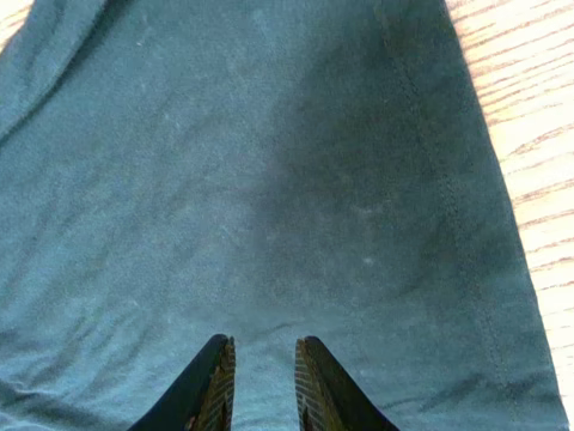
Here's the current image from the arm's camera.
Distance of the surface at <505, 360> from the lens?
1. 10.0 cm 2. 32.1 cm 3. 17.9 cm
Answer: 3
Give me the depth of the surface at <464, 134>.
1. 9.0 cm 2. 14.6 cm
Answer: 2
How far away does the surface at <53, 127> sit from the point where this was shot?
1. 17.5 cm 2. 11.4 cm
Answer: 1
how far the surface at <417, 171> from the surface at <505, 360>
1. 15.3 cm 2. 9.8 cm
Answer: 2
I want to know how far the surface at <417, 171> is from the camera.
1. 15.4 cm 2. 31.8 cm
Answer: 1
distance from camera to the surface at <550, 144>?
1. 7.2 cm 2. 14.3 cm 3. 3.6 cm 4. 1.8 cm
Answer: 2
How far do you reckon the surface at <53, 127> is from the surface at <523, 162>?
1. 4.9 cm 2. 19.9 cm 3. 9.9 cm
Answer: 2
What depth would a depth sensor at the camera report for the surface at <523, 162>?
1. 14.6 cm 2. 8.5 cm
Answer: 1
